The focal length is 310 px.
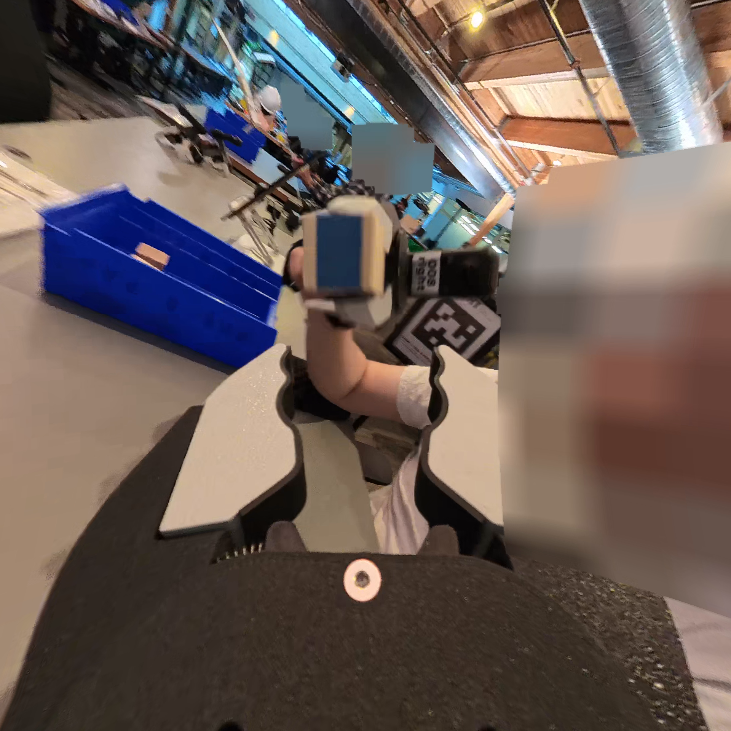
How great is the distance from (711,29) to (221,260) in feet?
12.299

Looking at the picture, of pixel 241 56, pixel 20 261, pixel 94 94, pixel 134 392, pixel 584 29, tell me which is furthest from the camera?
pixel 241 56

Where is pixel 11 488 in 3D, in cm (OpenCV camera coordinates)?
(-27.5, 9.6, 23.9)

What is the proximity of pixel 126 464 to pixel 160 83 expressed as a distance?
704.3 cm

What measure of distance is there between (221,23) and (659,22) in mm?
5768

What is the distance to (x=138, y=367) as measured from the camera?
1.260 feet

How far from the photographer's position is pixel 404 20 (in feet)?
13.987

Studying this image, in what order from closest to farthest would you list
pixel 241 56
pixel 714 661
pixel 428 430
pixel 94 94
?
pixel 428 430
pixel 714 661
pixel 94 94
pixel 241 56

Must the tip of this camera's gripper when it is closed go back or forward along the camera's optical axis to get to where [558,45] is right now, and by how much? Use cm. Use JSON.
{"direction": "forward", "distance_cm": 317.1}

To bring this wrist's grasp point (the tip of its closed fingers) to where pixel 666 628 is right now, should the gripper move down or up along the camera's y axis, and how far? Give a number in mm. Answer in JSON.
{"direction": "down", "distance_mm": 49}

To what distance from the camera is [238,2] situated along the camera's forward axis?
4619 mm

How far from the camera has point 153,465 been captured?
0.072 m

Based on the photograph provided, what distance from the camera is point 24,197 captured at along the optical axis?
0.474 metres

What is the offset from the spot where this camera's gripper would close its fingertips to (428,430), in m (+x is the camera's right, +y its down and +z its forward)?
(0.018, 0.026, -0.060)

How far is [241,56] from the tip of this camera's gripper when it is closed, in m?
6.747

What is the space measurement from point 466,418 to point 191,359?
45.8 centimetres

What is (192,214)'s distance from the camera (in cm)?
89.5

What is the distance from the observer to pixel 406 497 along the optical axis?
45.7 cm

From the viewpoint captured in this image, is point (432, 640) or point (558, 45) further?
point (558, 45)

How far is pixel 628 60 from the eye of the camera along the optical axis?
2.006 m

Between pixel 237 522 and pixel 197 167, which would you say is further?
pixel 197 167

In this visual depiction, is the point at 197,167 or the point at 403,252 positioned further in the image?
the point at 197,167

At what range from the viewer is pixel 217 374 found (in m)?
0.459

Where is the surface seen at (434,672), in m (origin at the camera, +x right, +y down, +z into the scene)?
(0.009, 0.041, 0.041)

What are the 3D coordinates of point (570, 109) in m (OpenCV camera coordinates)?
(2.709, -3.372, 4.045)

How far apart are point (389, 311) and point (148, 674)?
0.779 feet

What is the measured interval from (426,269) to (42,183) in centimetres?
69.0
